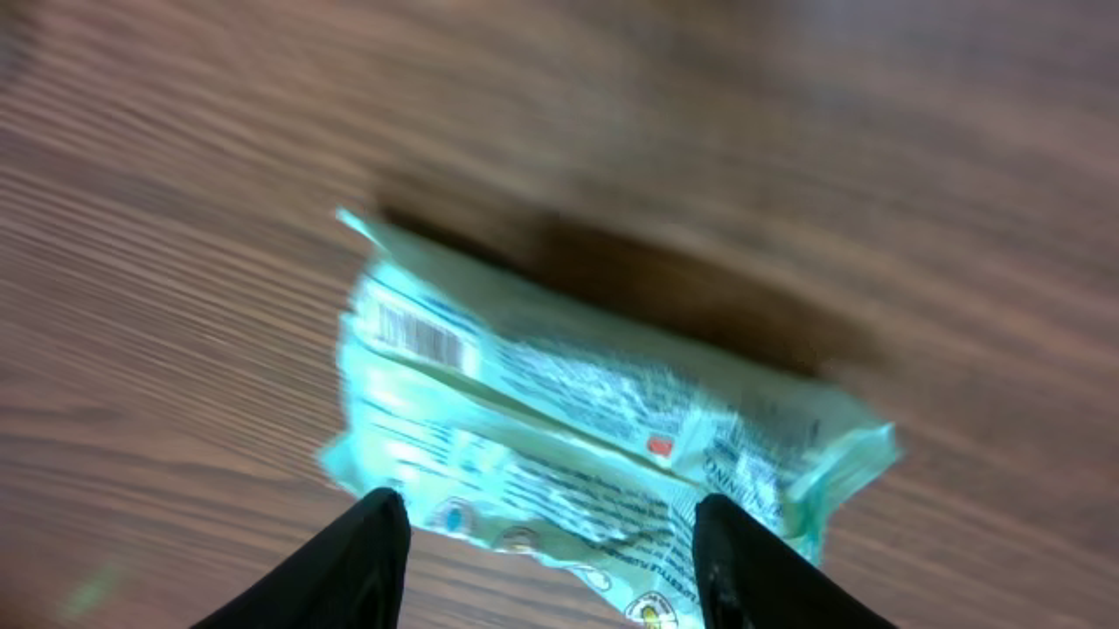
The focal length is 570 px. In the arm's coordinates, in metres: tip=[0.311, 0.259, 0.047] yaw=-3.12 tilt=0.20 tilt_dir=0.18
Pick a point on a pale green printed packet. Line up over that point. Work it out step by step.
Pale green printed packet: at (553, 421)
Spot straight below the gripper: (584, 407)
Gap right in the picture ≈ -0.007 m
Gap up in the picture ≈ -0.005 m
Picture right, in the arm's axes = (cos(yaw), sin(yaw)) = (cos(-3.12), sin(-3.12)) = (-1.000, -0.022)
Picture up, in the arm's axes = (-sin(yaw), cos(yaw)) = (0.022, -1.000)
Move = gap right × picture right + gap up × picture up = -0.007 × (-1.000, -0.022) + (-0.005) × (0.022, -1.000) = (0.007, 0.005) m
New position = tip + move = (0.311, 0.259) + (0.007, 0.005) = (0.318, 0.264) m
Length of the move = √(0.007² + 0.005²) = 0.009 m
Lined up before the move (within 0.02 m)? 0.009 < 0.02, so yes
